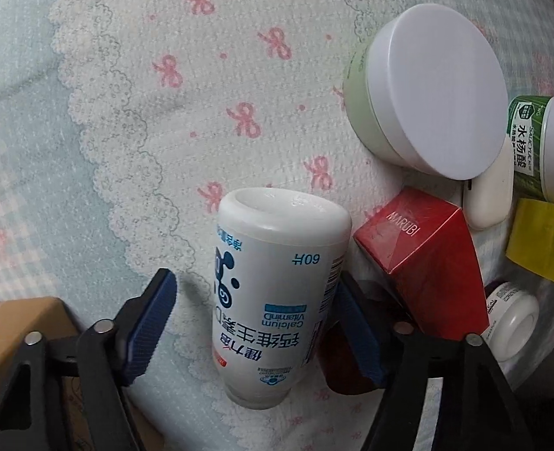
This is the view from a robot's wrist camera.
Prompt: What's the camera's distance to the point at (72,243)? Tell me briefly.
Response: The camera is 113 millimetres from the point at (72,243).

Prompt: From the camera, how far is the point at (463,85)? Tell me briefly.
Response: Somewhere near 65 millimetres.

Prompt: Depth estimate for the point at (165,77), please. Tell me briefly.
Response: That's 93 millimetres.

Prompt: distance from camera to the point at (335,84)? Tell me briefly.
Response: The depth is 100 millimetres.

Prompt: please estimate depth for the point at (212,411)
Tell me briefly.
Response: The depth is 154 millimetres.

Prompt: I need the actual distance from the point at (212,411) to the point at (204,258), not the on-screen one. Tell me briefly.
Response: It's about 125 millimetres.

Prompt: please estimate depth for the point at (172,213)
Tell me briefly.
Response: Somewhere near 112 millimetres.

